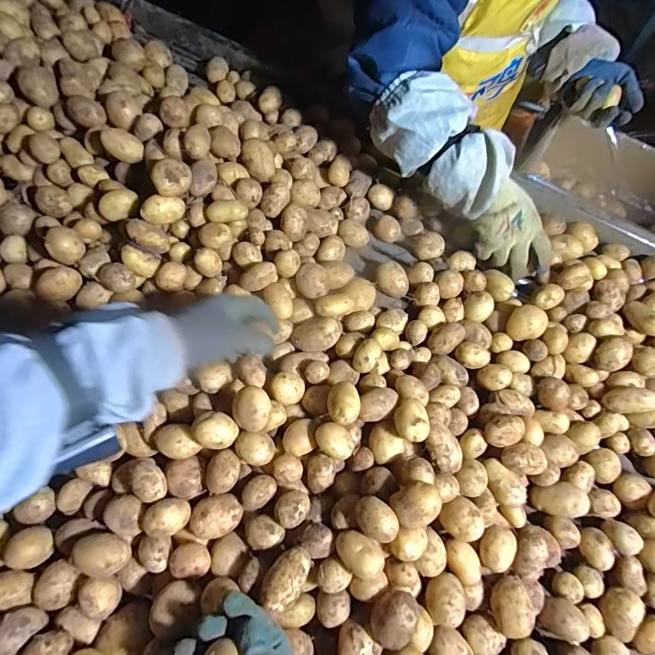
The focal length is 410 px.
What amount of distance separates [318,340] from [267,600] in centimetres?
30.0

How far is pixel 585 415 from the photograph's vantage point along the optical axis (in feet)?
1.961

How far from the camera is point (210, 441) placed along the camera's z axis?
17.91 inches

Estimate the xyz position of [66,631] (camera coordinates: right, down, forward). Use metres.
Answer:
(-0.258, 0.300, 0.402)

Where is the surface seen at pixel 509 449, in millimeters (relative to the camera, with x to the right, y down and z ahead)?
(232, 156, 520)

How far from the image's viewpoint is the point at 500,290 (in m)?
0.649

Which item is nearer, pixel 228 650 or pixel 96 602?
pixel 228 650

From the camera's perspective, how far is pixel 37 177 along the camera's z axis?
644 mm

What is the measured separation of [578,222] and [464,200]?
10.42 inches

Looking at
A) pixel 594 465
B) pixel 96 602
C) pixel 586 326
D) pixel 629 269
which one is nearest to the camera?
pixel 96 602

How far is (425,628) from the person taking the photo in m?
0.419

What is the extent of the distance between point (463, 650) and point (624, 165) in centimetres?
100.7

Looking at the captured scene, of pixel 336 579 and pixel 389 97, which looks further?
pixel 389 97

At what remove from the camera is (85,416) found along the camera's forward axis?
370 mm

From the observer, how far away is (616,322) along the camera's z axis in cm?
61.1

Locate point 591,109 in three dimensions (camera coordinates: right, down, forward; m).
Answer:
(0.484, -0.400, 0.747)

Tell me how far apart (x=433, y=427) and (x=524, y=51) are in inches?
25.63

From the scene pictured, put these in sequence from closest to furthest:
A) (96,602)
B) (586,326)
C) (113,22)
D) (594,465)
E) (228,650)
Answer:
(228,650), (96,602), (594,465), (586,326), (113,22)

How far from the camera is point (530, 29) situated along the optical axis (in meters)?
0.657

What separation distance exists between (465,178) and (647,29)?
154.4cm

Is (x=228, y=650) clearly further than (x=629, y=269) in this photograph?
No

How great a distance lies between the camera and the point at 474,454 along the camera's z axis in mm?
525

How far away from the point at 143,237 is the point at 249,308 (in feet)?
0.660
